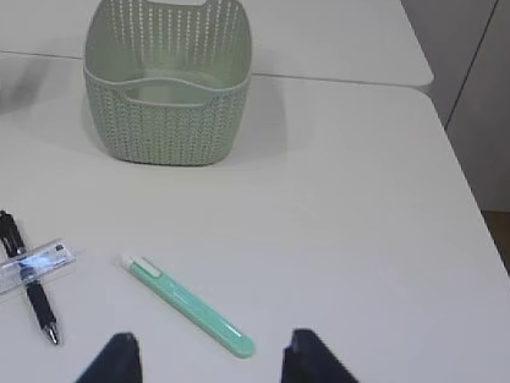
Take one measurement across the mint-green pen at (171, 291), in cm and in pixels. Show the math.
True size ~ 12.6 cm
Opposite edges: (126, 256), (252, 354)
Apparent size = sqrt((252 - 126)**2 + (354 - 256)**2) = 160 px
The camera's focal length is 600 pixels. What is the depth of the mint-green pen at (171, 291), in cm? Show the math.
Distance from the camera = focal length * true size / apparent size = 600 * 12.6 / 160 = 47.2 cm
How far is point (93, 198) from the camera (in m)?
0.538
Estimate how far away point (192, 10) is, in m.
0.666
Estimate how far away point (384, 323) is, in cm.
45.6
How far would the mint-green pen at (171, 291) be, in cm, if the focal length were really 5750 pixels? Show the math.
Distance from the camera = focal length * true size / apparent size = 5750 * 12.6 / 160 = 452.8 cm
